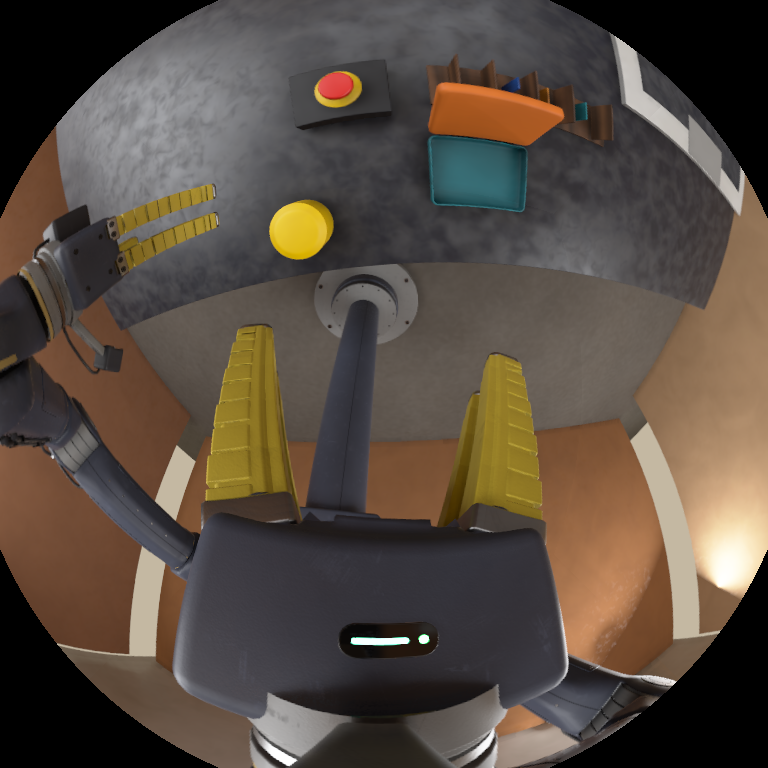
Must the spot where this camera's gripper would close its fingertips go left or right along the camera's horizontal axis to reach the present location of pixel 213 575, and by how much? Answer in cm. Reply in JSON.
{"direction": "left", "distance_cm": 3.2}

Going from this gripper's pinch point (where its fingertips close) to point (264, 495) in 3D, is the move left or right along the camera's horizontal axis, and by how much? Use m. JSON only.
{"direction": "left", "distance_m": 0.027}

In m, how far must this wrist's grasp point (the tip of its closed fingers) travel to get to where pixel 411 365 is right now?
1.474

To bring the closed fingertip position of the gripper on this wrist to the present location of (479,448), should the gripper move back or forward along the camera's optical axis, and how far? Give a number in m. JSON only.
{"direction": "back", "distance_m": 0.064}

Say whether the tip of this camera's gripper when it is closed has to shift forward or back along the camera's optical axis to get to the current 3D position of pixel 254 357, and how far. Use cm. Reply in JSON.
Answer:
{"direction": "back", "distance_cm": 4.7}

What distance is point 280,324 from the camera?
1.386 meters

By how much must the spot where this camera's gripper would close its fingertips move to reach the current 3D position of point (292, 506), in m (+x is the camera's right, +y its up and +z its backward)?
(-0.019, -0.040, 0.093)

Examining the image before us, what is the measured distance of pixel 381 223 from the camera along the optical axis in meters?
0.365

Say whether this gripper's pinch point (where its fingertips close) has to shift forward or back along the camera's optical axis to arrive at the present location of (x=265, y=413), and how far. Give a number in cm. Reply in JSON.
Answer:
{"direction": "back", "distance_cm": 6.9}

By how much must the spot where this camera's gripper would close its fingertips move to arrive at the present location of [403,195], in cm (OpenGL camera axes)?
(3.4, 29.4, -18.1)

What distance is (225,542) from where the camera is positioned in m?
0.039

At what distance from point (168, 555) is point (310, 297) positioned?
126.8cm

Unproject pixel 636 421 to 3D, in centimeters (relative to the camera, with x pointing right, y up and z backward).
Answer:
(341.4, -50.7, -215.2)

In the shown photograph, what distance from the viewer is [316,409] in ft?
6.468

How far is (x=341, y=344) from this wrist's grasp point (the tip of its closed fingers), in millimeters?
802

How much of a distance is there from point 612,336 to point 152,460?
3982 mm

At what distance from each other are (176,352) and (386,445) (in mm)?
2015

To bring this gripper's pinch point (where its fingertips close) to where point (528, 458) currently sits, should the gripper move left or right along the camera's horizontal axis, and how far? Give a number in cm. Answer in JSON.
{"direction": "right", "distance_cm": 5.3}

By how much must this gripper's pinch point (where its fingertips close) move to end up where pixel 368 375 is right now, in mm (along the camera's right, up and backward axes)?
(-48, 18, -671)

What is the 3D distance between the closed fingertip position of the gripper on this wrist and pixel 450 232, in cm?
35.6
